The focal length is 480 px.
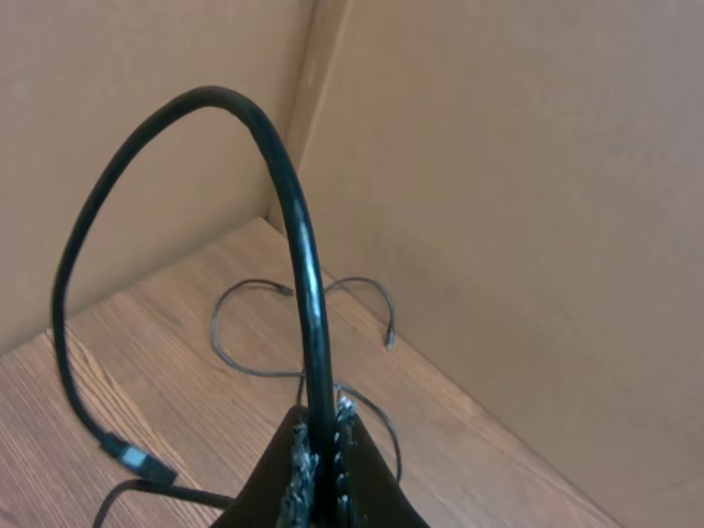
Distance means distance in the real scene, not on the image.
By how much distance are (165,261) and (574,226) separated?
0.602 m

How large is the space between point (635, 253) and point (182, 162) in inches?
22.60

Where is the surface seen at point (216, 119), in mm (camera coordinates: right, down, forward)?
(-192, -204, 665)

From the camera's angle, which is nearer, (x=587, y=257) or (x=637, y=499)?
(x=587, y=257)

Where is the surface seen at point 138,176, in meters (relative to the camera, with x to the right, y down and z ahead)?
(-0.281, -0.115, 0.612)

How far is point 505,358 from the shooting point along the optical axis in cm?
68.3

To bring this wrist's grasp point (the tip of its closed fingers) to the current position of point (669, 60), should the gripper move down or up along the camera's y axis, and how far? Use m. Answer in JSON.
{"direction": "up", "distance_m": 0.211}

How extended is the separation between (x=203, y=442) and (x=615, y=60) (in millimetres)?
620

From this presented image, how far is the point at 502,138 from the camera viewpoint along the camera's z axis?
54.7 centimetres

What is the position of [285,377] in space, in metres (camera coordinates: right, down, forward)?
(-0.098, 0.166, 0.691)

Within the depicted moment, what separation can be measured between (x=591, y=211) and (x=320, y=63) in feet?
1.328

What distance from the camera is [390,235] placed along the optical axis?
28.22 inches

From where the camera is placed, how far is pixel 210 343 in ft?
2.272

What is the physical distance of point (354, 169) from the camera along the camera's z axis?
70.4cm

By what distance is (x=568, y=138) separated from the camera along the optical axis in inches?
19.82

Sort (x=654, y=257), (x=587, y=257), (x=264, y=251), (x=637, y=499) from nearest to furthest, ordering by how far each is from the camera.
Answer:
(x=654, y=257)
(x=587, y=257)
(x=637, y=499)
(x=264, y=251)

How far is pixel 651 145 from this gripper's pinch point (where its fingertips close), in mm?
486

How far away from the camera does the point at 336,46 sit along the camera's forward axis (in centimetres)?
63.0

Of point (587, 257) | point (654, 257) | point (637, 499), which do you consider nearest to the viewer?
point (654, 257)

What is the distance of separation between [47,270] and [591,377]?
701 mm

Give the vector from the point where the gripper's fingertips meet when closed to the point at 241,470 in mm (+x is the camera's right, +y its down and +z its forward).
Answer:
(-134, 225, 495)

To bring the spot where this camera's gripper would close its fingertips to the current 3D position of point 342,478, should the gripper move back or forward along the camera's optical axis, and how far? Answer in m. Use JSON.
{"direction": "back", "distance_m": 0.028}

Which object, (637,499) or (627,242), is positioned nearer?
(627,242)

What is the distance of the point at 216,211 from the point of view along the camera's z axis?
80.5 cm

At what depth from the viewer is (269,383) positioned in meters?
0.679

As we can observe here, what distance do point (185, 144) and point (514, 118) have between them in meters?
0.422
